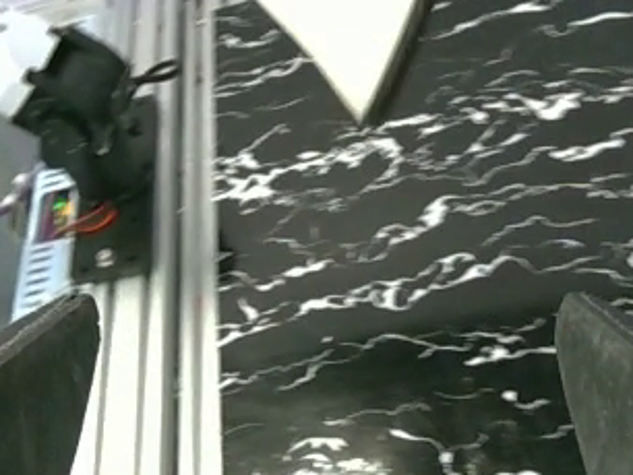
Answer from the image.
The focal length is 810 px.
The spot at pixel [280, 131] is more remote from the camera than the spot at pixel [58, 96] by 12.6 cm.
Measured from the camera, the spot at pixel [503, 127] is 65.5 cm away.
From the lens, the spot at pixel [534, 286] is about 56.6 cm away.
